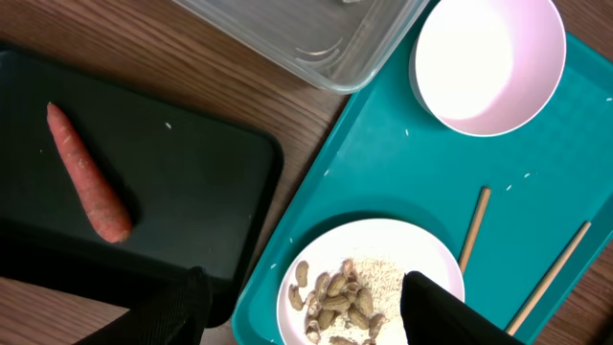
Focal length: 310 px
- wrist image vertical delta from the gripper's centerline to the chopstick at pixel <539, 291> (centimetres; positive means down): 18.7
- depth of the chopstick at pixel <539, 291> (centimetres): 33.0
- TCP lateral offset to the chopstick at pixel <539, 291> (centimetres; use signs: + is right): 24.9
